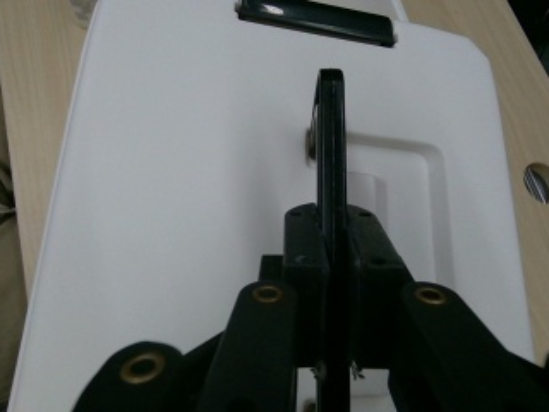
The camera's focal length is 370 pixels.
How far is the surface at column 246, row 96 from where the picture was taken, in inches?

6.6 in.

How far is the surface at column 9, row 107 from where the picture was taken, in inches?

13.7 in.

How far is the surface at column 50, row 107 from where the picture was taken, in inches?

13.9 in.

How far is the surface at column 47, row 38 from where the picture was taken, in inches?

14.7 in.

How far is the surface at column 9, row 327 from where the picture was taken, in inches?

14.5 in.

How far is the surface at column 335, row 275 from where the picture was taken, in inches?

3.5 in.

